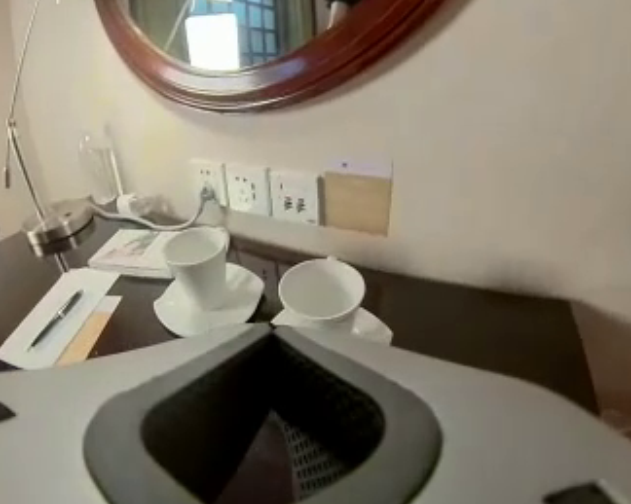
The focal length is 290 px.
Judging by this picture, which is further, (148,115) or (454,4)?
(148,115)

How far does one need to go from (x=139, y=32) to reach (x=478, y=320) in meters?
0.748

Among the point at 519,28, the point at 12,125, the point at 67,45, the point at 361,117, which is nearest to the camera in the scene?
the point at 519,28

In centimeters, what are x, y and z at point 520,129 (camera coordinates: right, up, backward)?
(25.1, 13.0, -29.9)

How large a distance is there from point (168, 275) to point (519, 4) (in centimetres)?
60.6

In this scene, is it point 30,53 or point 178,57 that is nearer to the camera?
point 178,57

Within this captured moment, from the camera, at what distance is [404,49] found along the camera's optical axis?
0.295 meters

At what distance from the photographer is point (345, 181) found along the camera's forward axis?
0.426 metres

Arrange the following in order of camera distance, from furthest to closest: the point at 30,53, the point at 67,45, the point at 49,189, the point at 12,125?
1. the point at 49,189
2. the point at 30,53
3. the point at 67,45
4. the point at 12,125

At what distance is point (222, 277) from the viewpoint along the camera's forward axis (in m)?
0.379

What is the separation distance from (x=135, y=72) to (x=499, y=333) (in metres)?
0.746

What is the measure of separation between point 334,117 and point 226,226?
1.057 ft

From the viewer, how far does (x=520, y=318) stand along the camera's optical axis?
1.221 feet

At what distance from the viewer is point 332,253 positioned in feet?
1.667

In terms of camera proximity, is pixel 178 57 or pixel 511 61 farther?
pixel 178 57

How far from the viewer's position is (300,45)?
1.038ft

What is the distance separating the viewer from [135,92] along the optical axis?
492mm

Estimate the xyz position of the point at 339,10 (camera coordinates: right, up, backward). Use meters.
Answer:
(0.039, 0.286, -0.277)

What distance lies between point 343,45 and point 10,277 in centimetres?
71.8

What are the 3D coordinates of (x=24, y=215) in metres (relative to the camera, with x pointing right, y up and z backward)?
(-1.215, 0.078, -0.889)

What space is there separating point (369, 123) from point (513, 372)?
0.349 metres

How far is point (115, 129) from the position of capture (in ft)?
1.898

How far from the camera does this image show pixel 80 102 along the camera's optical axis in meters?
0.587
